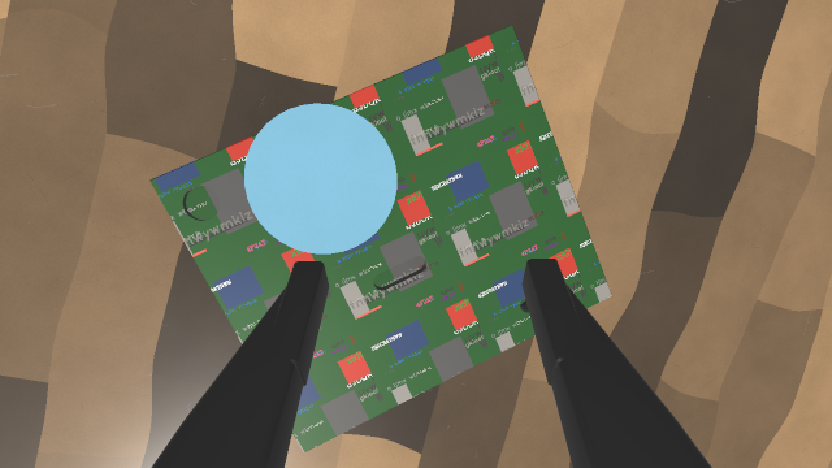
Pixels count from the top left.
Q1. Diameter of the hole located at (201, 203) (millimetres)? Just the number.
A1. 16

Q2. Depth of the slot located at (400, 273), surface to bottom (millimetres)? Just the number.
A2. 6

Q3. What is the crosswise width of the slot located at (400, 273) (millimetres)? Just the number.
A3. 8

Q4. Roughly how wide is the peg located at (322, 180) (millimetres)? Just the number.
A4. 51

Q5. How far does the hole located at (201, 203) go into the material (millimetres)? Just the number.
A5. 3

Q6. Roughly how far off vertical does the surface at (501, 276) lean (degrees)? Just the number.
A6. 90

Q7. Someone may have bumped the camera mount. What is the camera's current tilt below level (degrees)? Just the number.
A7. 79

